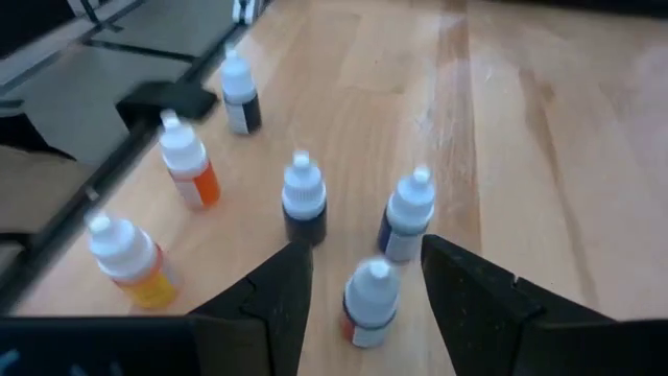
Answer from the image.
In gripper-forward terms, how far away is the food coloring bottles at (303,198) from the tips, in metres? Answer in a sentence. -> Along where the gripper points, the separation between its tips and the food coloring bottles at (303,198) is 0.026 metres.
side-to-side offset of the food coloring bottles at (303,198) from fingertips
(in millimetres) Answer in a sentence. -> The side-to-side move that centers the gripper on the food coloring bottles at (303,198) is 23 millimetres to the left.
